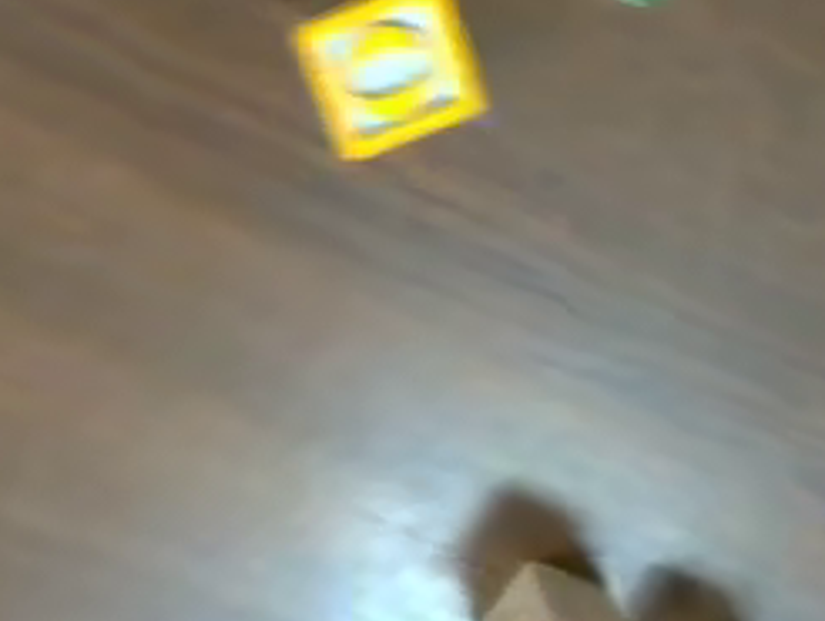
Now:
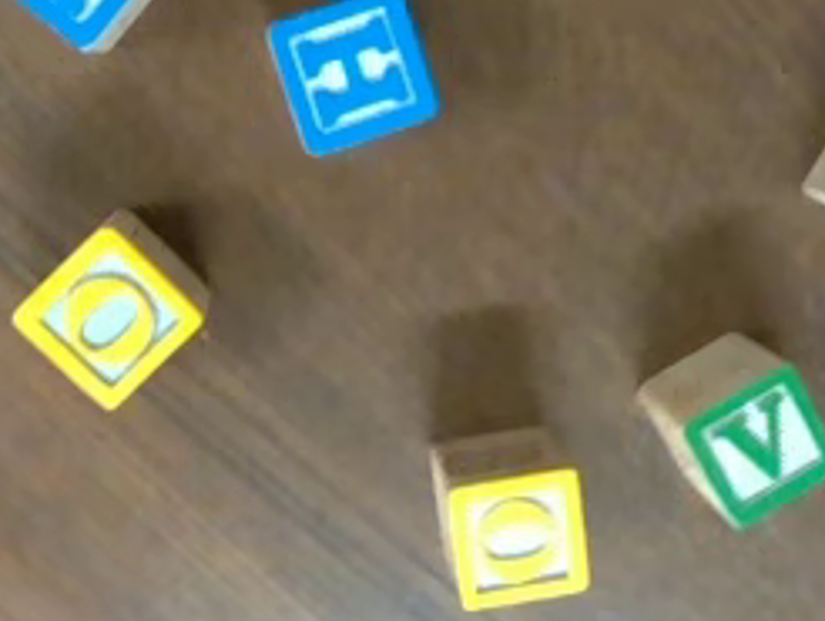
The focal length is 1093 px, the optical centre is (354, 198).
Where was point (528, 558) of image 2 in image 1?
[407, 90]
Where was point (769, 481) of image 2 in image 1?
out of view
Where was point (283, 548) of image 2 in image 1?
[153, 154]
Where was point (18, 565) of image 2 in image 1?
out of view
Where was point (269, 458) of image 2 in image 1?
[109, 57]
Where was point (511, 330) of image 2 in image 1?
out of view
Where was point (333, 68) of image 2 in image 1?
out of view
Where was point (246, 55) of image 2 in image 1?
out of view
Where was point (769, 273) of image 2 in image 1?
out of view
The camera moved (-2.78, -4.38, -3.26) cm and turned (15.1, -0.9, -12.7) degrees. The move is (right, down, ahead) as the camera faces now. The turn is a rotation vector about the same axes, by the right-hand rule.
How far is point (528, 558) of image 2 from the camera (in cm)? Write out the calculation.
Match in image 1: (407, 90)
Lens distortion: small
Without the rotation = (407, 90) rotated by (-15.1, 0.9, 12.7) degrees = (415, 394)
Disparity in y = 394 − 558 = -164 px
Pixels from centre = 394 − 198 = 196 px
Depth = (focal length × move down − pixels from centre × move ahead) / disparity = (1093 × (-4.38) − 196 × (-3.26)) / (-164) = (-4787.34 − (-638.96)) / (-164) = -4148.38 / (-164) = 25.3 cm
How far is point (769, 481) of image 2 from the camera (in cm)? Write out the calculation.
Match in image 1: out of view, so can't triangulate
Depth by eye ≈ 25.3 cm
